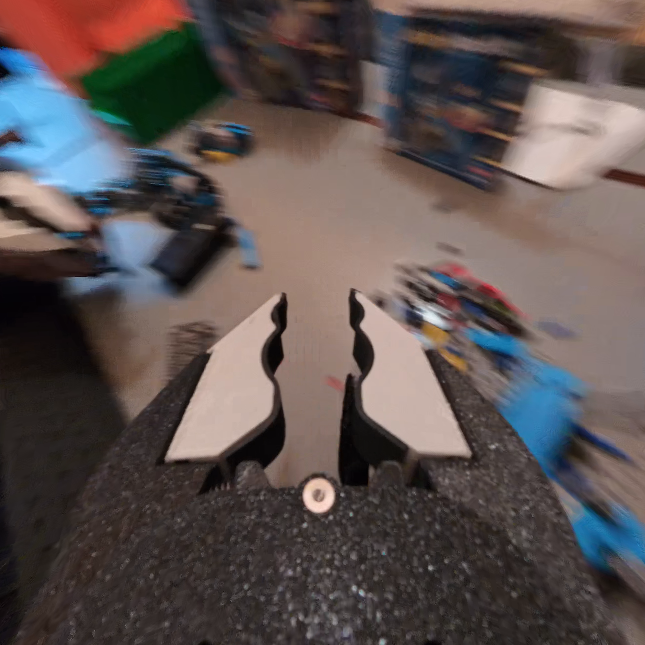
camera to the dark tracked model at pixel <157, 195> distance pls
Answer:
roughly 33.4 centimeters
Which sits further from the lens, point <233, 250> or point <542, 229>?
Answer:
point <233, 250>
distance from camera to point <513, 299>?
Answer:
roughly 23.5 centimeters
